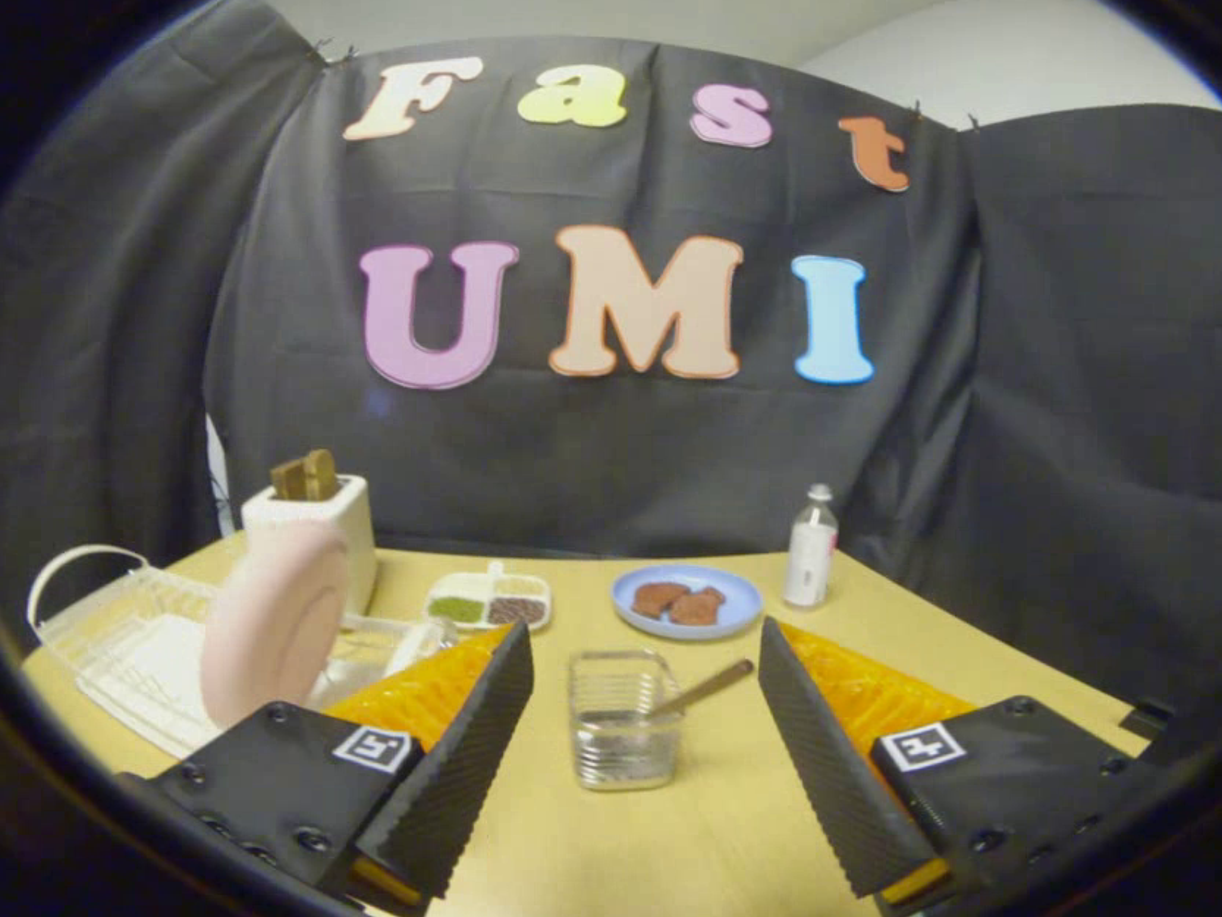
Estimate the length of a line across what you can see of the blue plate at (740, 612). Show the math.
True size ≈ 19.9 cm
Edges: (613, 601), (762, 601)
Size in pixels = 762 - 613 = 149 px
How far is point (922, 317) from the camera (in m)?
0.948
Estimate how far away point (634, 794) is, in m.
0.258
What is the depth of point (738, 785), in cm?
26.9
